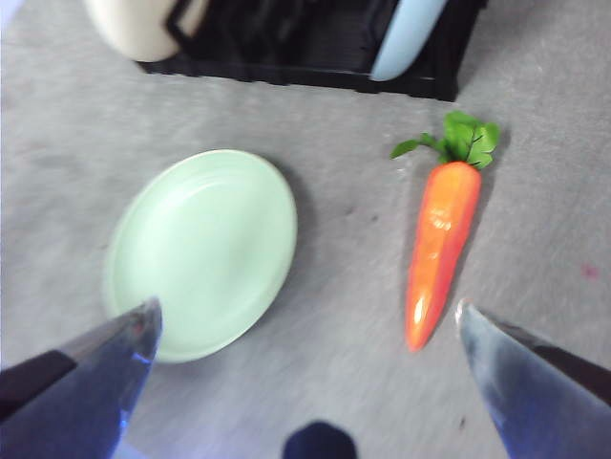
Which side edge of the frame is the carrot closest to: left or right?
right
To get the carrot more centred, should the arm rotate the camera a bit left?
no
